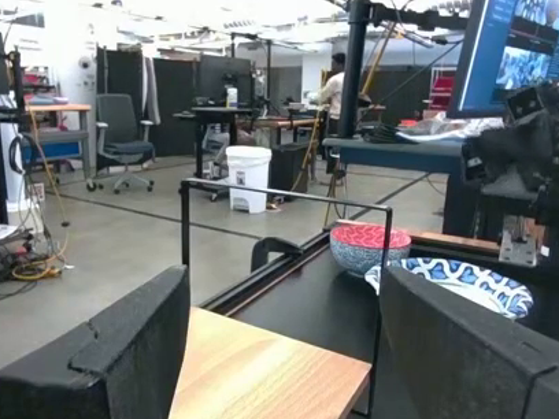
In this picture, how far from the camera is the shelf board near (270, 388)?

Around 35.0 centimeters.

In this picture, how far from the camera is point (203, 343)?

Around 40.7 centimeters.

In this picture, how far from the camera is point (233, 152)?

Around 438.0 centimeters.

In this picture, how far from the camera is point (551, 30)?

Around 118.2 centimeters.

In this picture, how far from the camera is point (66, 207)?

Around 434.7 centimeters.

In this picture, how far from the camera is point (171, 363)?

Around 8.9 centimeters.

